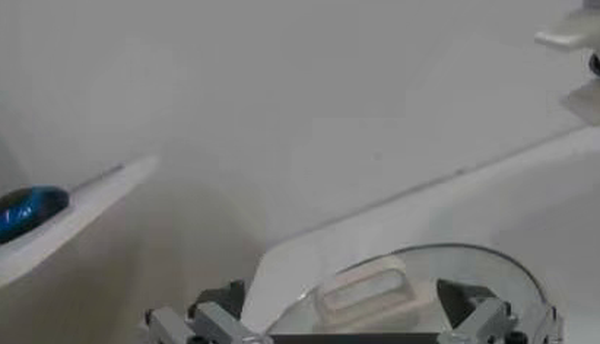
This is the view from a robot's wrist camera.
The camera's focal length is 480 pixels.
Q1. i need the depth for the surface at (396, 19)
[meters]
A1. 0.636

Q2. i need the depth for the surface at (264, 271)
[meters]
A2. 0.659

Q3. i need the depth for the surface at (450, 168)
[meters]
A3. 0.689

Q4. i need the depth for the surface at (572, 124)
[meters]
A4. 0.652

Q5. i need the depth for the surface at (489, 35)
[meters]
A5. 0.630

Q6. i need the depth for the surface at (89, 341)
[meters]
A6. 0.838

